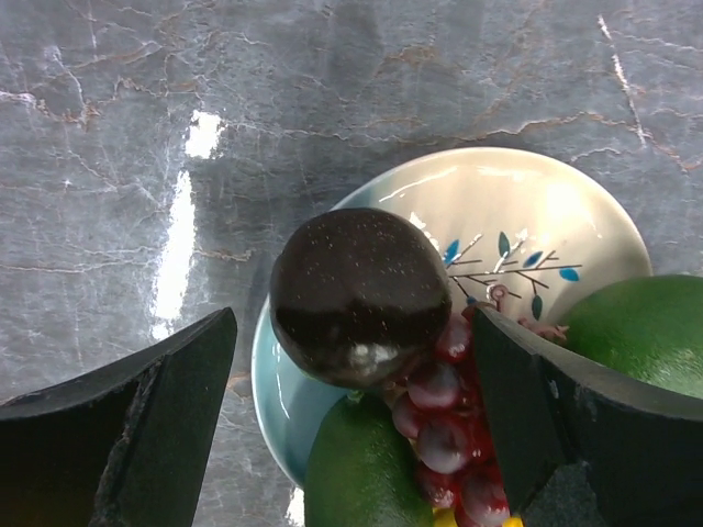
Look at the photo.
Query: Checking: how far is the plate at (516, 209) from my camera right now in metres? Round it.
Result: 0.20
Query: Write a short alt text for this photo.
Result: A dark gripper reaches toward a plate of fruit on a grey marbled surface.
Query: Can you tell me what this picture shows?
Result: Seen from above, a gripper's two dark fingers are around a plate holding a round dark item, red grapes and green fruit-like objects, all on a grey surface with pale veins.
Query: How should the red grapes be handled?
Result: Hold them gently with light pressure, since grapes can easily be crushed or pulled off the bunch.
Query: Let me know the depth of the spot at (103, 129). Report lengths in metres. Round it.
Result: 0.16
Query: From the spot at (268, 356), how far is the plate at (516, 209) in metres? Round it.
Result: 0.13
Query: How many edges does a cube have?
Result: Twelve edges
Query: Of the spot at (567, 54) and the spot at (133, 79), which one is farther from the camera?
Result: spot at (567, 54)
